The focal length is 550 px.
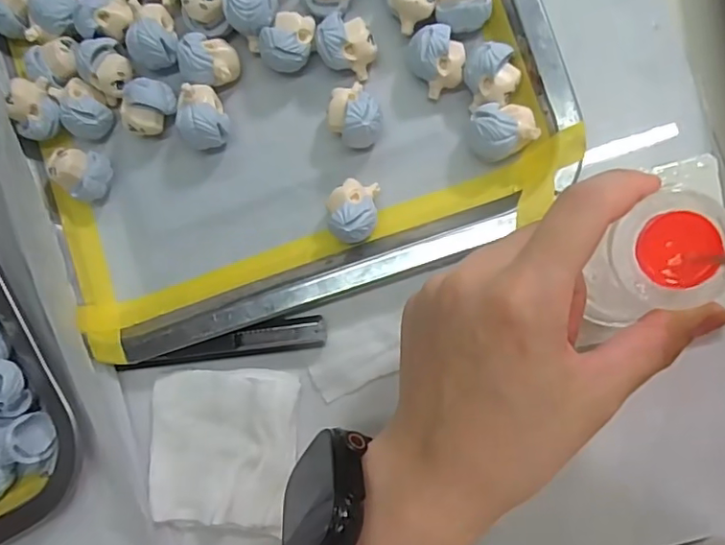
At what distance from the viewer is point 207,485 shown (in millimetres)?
267

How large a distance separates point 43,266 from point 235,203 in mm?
95

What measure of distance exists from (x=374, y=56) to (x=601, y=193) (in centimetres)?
12.8

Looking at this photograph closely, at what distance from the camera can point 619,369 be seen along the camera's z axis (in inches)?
7.01

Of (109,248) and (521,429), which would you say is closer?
(521,429)

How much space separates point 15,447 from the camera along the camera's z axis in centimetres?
26.4

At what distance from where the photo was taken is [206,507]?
26.5cm

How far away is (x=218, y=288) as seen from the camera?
0.271 m

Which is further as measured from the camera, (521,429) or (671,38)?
(671,38)

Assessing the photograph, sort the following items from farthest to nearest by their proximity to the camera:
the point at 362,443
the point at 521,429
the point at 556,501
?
the point at 556,501 → the point at 362,443 → the point at 521,429

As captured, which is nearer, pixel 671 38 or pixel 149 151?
pixel 671 38

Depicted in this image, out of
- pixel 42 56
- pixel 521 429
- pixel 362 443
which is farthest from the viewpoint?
pixel 42 56

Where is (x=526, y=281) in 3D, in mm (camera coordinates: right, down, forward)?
(49, 3, 164)

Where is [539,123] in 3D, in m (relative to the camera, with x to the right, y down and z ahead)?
(0.078, -0.066, 0.242)

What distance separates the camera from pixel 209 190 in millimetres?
272

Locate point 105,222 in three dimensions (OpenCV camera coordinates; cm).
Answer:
(-13.3, -2.6, 28.3)

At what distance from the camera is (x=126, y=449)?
26.9 cm

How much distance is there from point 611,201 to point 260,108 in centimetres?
17.0

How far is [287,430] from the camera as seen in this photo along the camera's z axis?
262 mm

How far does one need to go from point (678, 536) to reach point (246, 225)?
0.244 metres

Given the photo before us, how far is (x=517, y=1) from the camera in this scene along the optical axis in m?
0.240

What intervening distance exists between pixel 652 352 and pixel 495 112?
0.115 metres

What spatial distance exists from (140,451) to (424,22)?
24.4 cm
